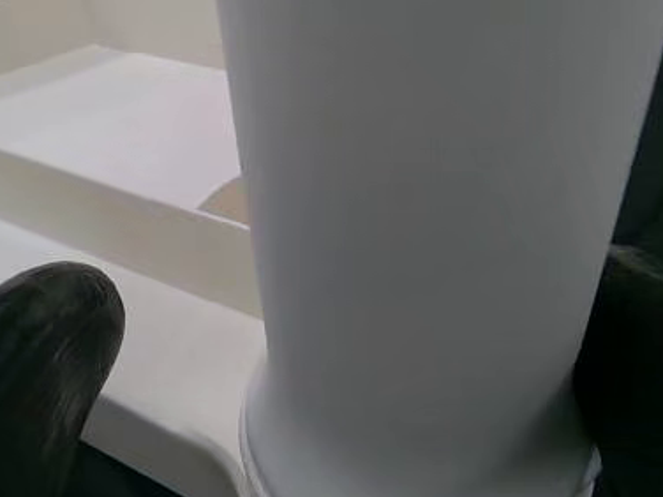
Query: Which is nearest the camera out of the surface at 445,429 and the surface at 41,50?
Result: The surface at 445,429
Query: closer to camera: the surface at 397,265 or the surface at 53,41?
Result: The surface at 397,265
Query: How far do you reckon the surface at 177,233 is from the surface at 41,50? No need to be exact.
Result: 166 mm
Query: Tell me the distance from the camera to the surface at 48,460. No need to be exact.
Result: 69 mm
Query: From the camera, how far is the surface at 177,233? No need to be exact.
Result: 156 mm
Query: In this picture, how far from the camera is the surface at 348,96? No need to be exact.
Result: 53 mm
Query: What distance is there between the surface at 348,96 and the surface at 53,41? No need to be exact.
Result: 264 mm
